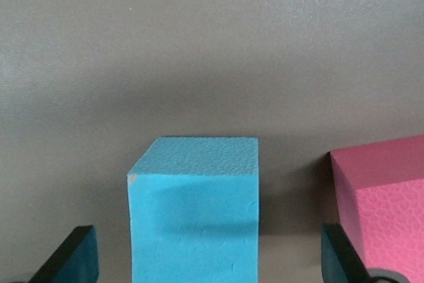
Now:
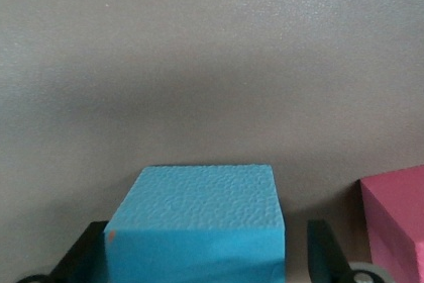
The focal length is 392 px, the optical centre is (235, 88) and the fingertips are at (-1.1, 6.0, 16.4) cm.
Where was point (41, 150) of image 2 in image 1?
[76, 122]
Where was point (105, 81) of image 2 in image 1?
[128, 68]
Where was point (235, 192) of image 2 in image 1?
[226, 154]
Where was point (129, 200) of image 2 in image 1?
[145, 157]
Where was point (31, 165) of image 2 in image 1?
[68, 134]
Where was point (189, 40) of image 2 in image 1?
[194, 37]
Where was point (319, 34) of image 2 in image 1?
[297, 34]
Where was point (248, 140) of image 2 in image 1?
[240, 119]
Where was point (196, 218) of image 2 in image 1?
[195, 169]
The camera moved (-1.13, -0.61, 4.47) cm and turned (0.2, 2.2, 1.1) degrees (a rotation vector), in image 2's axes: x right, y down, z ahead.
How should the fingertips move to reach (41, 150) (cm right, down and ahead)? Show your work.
Match in image 1: (76, 122)
Lens distortion: small
With the camera's turn undone = (76, 122) rotated by (-0.2, -2.2, -1.1) degrees = (59, 127)
Shift in y = 127 - 150 = -23 px
Pixels from centre = 127 - 88 = 39 px
Depth = (focal length * move down - pixels from centre * move ahead) / shift = (392 * (-0.61) - 39 * 4.47) / (-23) = (-239.12 - 174.33) / (-23) = -413.45 / (-23) = 18.0 cm
Right of the camera = (x - centre x) * depth / focal length = (41 - 235) * 18.0 / 392 = -8.9 cm
Down from the camera = (y - centre y) * depth / focal length = (150 - 88) * 18.0 / 392 = 2.8 cm
From the fingertips = (right, down, depth) - fingertips = (-8.9, 2.8, 18.0) - (-1.1, 6.0, 16.4) = (-7.8, -3.2, 1.6) cm
Between the fingers? no
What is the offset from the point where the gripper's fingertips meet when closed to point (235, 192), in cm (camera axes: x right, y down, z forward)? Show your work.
Match in image 1: (226, 154)
Lens distortion: small
With the camera's turn undone = (226, 154) rotated by (-0.2, -2.2, -1.1) degrees = (212, 156)
Shift in y = 156 - 192 = -36 px
Pixels from centre = 156 - 88 = 68 px
Depth = (focal length * move down - pixels from centre * move ahead) / shift = (392 * (-0.61) - 68 * 4.47) / (-36) = (-239.12 - 303.96) / (-36) = -543.08 / (-36) = 15.1 cm
Right of the camera = (x - centre x) * depth / focal length = (235 - 235) * 15.1 / 392 = 0.0 cm
Down from the camera = (y - centre y) * depth / focal length = (192 - 88) * 15.1 / 392 = 4.0 cm
From the fingertips = (right, down, depth) - fingertips = (0.0, 4.0, 15.1) - (-1.1, 6.0, 16.4) = (1.1, -2.0, -1.3) cm
Between the fingers? no
